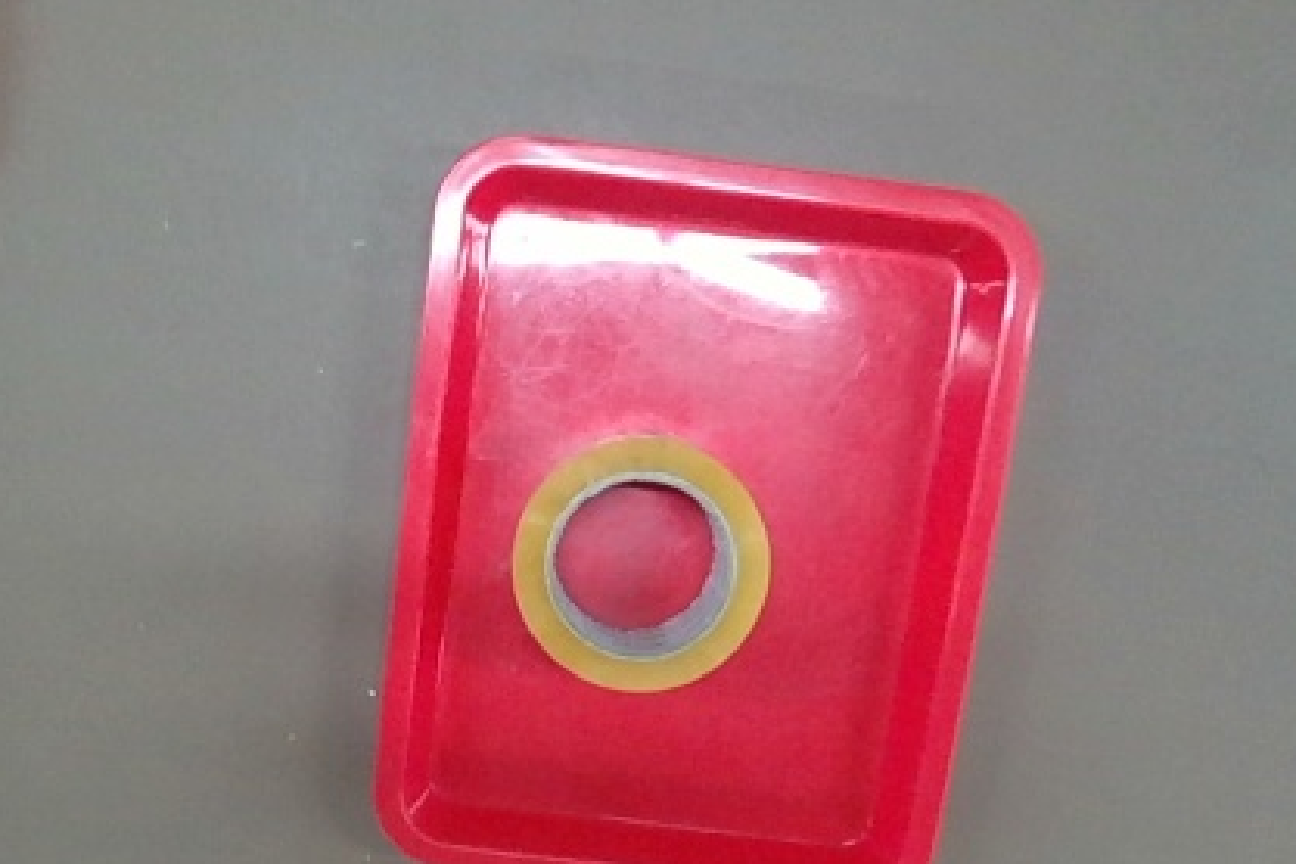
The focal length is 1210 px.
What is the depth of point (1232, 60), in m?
0.53
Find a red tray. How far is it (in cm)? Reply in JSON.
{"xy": [822, 330], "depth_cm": 55.0}
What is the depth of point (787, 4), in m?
0.53
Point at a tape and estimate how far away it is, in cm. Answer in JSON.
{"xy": [657, 657], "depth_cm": 55.8}
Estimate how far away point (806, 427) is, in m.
0.56
